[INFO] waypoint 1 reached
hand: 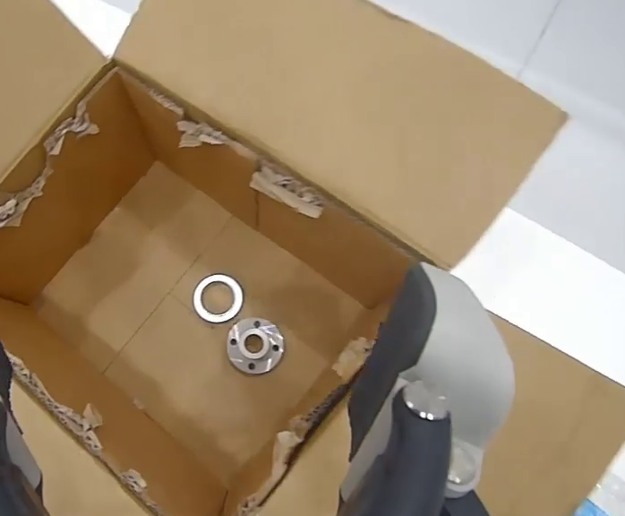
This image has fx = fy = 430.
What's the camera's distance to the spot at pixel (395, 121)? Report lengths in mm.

roughly 307mm

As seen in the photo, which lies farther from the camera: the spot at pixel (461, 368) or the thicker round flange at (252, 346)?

the thicker round flange at (252, 346)

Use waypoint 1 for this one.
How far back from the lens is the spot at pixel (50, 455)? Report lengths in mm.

roughly 252mm

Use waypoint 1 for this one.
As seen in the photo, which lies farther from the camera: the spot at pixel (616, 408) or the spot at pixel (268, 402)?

the spot at pixel (268, 402)

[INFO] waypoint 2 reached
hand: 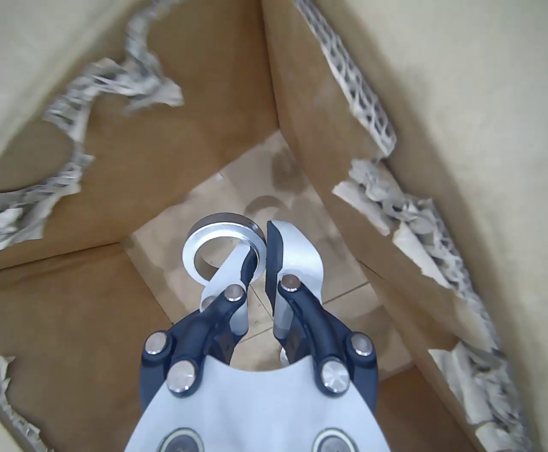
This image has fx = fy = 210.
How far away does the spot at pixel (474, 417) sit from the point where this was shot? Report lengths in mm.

roughly 75mm

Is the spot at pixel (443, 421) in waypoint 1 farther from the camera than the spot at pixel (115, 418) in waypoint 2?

nope

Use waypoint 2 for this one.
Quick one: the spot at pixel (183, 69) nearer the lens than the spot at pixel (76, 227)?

yep

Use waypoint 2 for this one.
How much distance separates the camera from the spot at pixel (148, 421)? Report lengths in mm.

roughly 47mm

